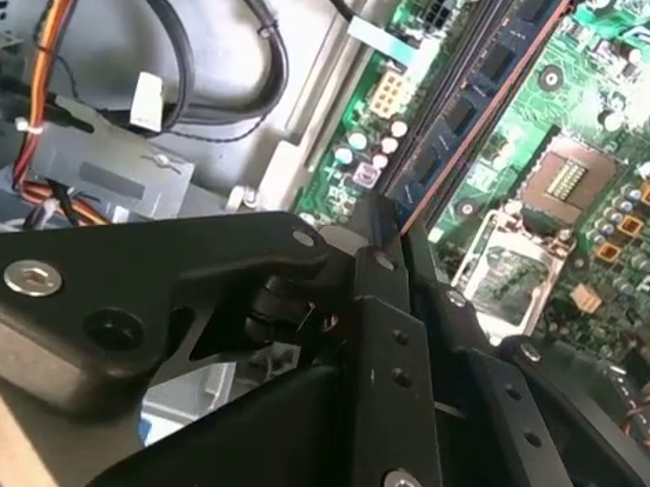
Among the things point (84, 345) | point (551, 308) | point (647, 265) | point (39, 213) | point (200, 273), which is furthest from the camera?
point (551, 308)

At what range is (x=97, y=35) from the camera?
0.858 ft

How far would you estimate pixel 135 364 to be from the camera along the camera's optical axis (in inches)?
2.66

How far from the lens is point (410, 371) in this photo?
83 mm

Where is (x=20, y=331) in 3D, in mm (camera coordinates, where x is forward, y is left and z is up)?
(65, 35, -10)

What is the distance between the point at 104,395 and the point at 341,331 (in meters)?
0.044

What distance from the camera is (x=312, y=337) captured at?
0.362 feet

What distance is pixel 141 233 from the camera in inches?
3.52

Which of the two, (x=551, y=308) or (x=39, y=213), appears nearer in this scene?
(x=39, y=213)

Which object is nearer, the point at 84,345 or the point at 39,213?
the point at 84,345

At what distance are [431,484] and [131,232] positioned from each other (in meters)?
0.058

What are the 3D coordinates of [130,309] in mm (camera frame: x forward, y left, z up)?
(74, 25, -9)

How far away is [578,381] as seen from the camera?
315 millimetres

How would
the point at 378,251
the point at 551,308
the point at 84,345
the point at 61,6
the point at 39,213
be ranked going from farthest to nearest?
the point at 551,308 → the point at 39,213 → the point at 61,6 → the point at 378,251 → the point at 84,345

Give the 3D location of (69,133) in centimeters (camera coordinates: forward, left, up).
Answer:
(22.5, 10.1, 4.4)

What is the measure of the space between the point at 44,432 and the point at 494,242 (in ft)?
0.822

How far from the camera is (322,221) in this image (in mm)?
288

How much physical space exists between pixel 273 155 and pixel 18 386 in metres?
0.216

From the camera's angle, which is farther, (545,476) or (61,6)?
(61,6)

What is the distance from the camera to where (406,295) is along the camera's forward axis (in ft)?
0.360

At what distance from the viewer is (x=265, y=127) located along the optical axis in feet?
0.918

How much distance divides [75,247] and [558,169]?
0.808 ft

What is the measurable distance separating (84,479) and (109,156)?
0.188 metres
